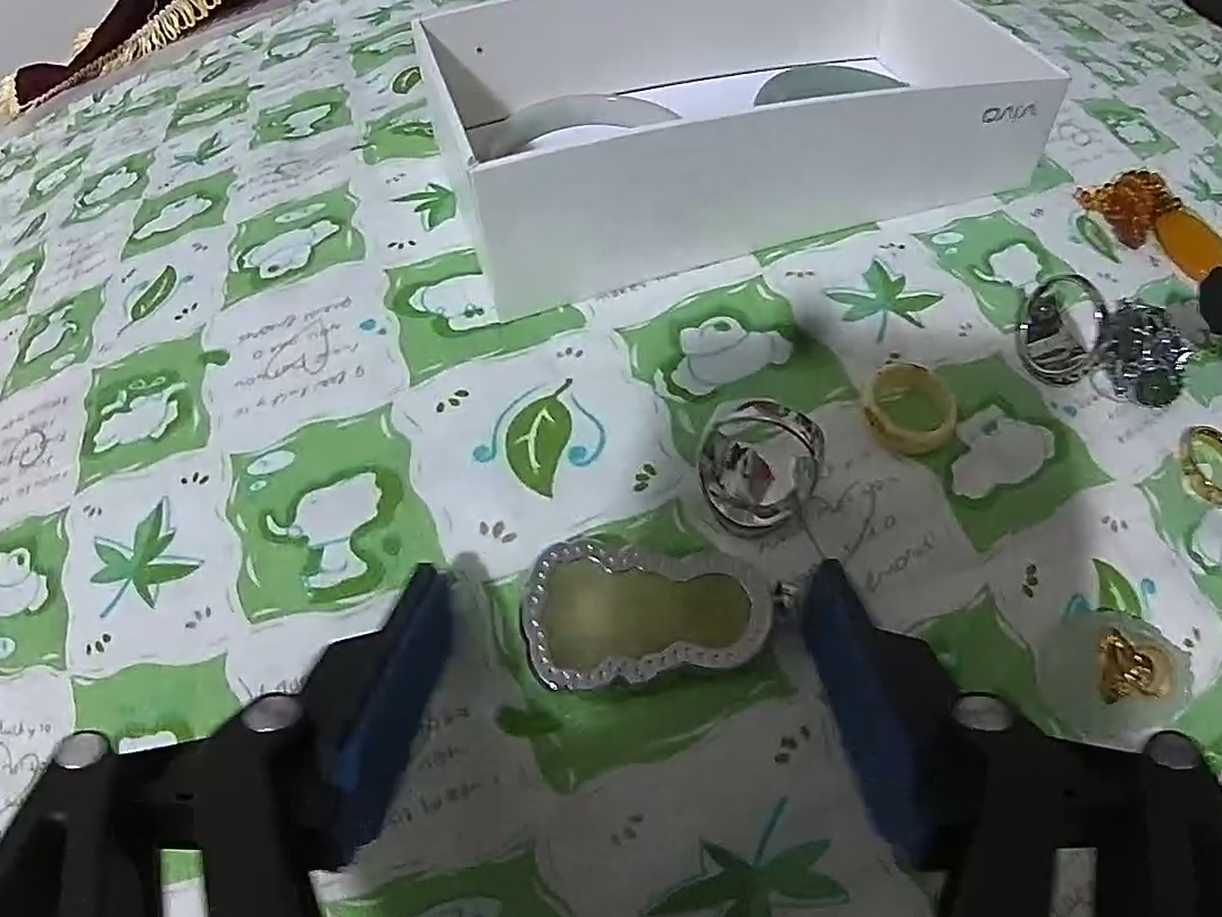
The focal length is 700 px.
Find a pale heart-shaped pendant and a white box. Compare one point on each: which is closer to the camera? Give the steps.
Pale heart-shaped pendant: at (605, 613), depth: about 11.8 cm
White box: at (719, 182), depth: about 16.0 cm
Comparison: 11.8 < 16.0
Answer: pale heart-shaped pendant
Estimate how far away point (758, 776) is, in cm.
10.2
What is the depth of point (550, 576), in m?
0.12
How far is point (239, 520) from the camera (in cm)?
13.1
